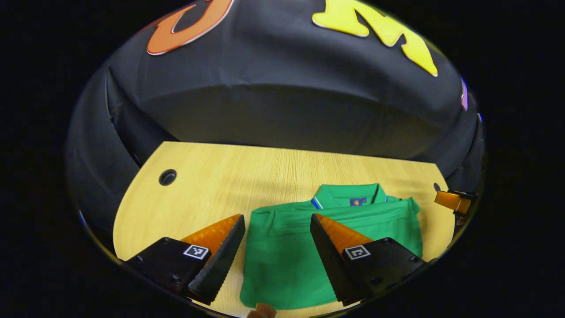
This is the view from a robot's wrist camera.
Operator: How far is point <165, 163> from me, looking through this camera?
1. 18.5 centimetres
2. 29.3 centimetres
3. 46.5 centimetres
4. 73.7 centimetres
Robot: 2
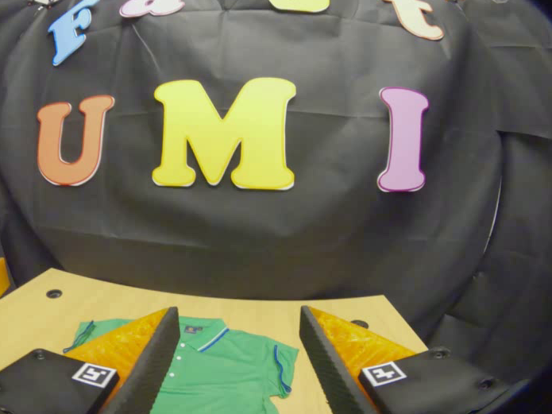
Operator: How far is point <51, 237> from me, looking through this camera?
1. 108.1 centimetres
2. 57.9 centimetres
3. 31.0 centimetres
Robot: 2
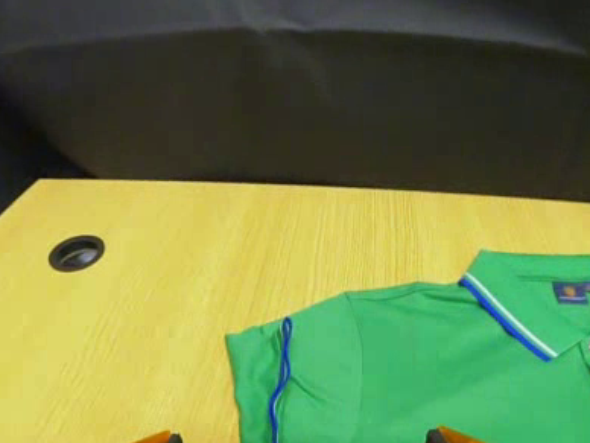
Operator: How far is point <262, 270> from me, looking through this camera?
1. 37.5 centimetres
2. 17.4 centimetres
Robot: 1
